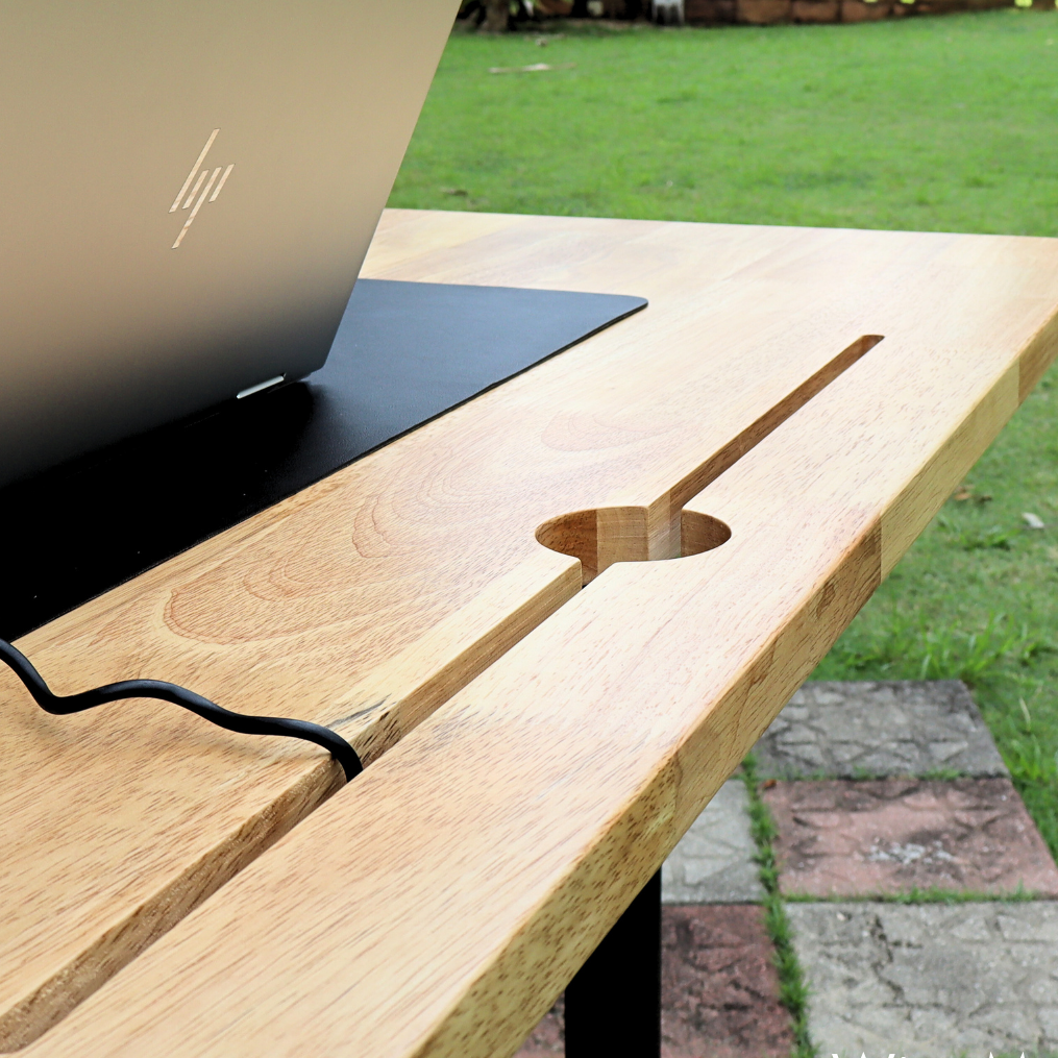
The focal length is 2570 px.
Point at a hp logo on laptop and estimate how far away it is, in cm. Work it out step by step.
Location: (199, 188)
Edge pixels: (174, 248), (219, 131)
Size in the image = sqrt((219 - 174)^2 + (248 - 131)^2) = 125 px
Physical size: about 4.2 cm
Depth = focal length * physical size / size in the image = 2570 * 4.2 / 125 = 86.4 cm
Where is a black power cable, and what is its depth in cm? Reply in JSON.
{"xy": [130, 693], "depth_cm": 76.9}
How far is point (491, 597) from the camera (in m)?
0.81
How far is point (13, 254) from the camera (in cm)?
82.0
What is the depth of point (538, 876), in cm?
72.6
